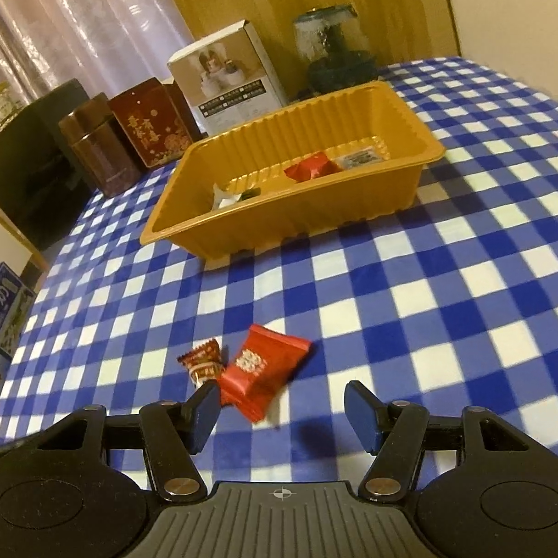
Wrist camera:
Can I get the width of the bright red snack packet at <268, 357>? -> Approx. 3.7 centimetres.
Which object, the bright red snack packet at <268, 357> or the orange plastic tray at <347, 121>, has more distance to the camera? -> The orange plastic tray.
